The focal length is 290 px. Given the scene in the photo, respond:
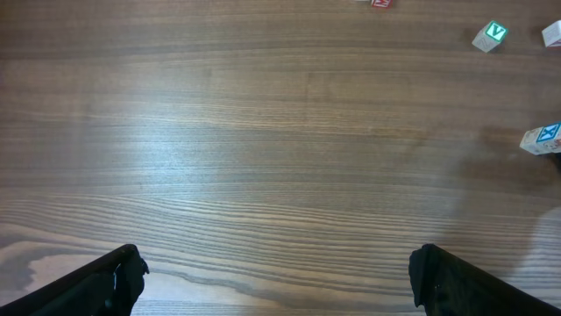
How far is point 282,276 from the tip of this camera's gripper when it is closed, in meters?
0.367

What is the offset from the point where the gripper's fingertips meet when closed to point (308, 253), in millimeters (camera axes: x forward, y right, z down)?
(342, 43, 111)

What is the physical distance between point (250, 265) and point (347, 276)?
0.149 meters

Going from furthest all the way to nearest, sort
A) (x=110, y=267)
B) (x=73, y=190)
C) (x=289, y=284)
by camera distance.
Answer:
(x=73, y=190)
(x=289, y=284)
(x=110, y=267)

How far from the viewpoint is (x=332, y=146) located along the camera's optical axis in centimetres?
46.1

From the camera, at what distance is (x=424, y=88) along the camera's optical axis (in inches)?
18.62

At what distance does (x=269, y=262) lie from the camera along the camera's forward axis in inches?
17.19

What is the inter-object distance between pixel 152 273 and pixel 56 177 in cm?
22.7

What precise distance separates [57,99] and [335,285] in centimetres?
55.7

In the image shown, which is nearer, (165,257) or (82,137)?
(165,257)

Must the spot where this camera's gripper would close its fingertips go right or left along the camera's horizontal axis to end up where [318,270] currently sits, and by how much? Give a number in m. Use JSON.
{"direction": "right", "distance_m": 0.058}

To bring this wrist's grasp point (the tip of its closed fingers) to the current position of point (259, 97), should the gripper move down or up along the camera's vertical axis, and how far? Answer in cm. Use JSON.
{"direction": "up", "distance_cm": 13.6}

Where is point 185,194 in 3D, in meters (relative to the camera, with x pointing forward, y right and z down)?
(0.456, -0.154, 0.057)

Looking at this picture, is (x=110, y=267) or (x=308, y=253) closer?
(x=110, y=267)

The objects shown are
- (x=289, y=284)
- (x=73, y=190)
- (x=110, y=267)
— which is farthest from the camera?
(x=73, y=190)

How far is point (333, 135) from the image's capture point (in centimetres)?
46.4

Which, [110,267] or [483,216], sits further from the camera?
[483,216]

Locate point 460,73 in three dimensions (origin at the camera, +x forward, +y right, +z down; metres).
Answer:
(0.475, 0.302, -0.144)

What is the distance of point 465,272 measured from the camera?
72 millimetres

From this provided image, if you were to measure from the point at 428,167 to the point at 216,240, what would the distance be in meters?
0.354

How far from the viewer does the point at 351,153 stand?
0.459 metres

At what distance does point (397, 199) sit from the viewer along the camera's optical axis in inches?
17.53

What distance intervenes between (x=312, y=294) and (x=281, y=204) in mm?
141

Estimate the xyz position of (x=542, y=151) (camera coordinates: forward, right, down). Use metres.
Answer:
(0.436, 0.404, -0.012)

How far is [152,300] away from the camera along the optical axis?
433 mm

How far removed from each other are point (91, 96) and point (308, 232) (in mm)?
432

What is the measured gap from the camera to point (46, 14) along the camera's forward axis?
1.683ft
